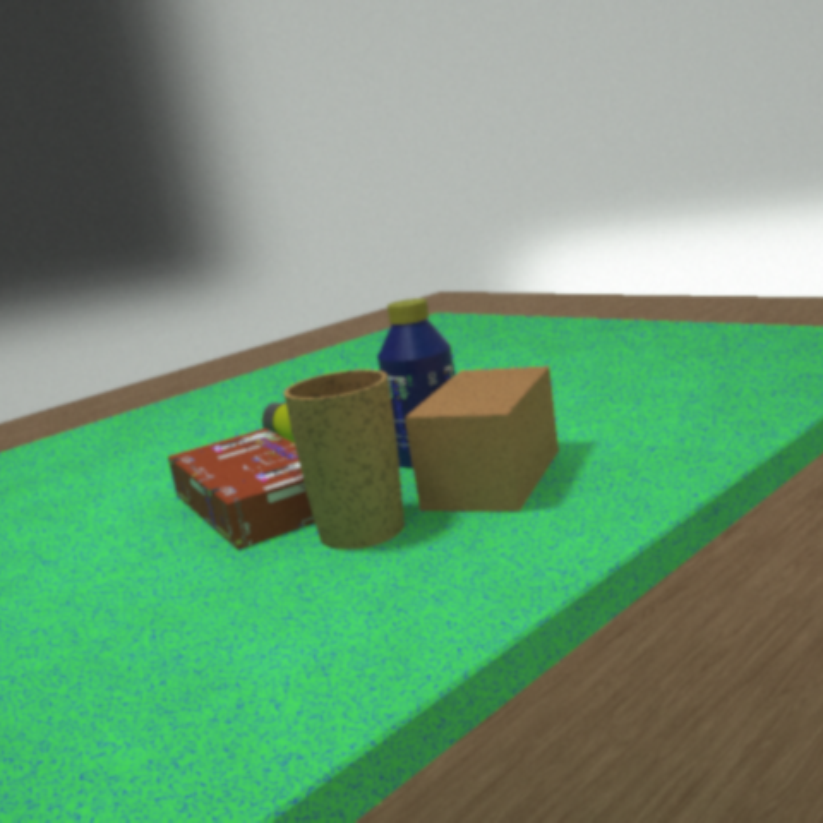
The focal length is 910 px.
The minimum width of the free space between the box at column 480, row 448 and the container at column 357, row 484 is 1.1 centimeters.
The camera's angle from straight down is 74°.
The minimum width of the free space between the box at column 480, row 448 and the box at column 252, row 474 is 5.3 centimeters.
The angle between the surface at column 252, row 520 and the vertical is 0°.
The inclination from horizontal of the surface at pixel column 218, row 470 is 0°.
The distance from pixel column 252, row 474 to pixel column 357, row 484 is 11.1 centimeters.
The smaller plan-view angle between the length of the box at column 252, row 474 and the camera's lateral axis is 60°.
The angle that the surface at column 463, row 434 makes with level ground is 90°.
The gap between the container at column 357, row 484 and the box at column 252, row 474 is 0.7 centimeters.
